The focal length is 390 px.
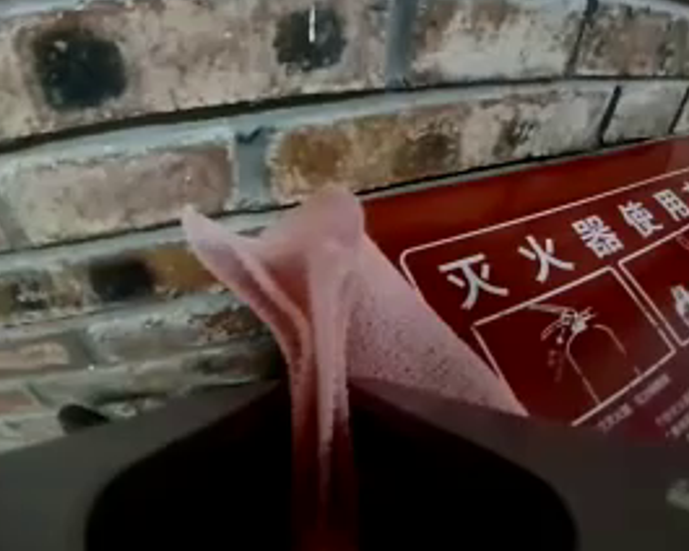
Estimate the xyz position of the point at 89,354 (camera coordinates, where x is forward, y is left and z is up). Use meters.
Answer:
(0.234, 0.167, -0.060)

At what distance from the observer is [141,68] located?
11.5 cm

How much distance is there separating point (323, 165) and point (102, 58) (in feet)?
0.355

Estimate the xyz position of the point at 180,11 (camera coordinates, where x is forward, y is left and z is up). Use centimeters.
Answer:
(10.5, 5.5, 8.8)

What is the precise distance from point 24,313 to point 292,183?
0.172 metres

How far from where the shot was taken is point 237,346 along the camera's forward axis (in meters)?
0.283

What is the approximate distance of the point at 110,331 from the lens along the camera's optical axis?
0.729 ft

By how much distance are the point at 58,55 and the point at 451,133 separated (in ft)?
0.605

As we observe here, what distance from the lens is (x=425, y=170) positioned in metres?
0.211

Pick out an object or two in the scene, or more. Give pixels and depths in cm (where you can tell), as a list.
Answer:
- box (630,300): 16.0 cm
- cloth (305,289)

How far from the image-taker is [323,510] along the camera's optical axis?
10.3 cm

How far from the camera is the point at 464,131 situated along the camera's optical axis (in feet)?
0.652

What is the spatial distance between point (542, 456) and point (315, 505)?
0.065m

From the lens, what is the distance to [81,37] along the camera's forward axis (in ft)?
0.323

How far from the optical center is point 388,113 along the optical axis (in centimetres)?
17.2

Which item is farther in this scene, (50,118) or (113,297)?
(113,297)

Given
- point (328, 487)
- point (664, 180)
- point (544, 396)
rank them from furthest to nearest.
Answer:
point (664, 180), point (544, 396), point (328, 487)

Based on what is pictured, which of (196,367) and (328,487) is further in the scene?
(196,367)
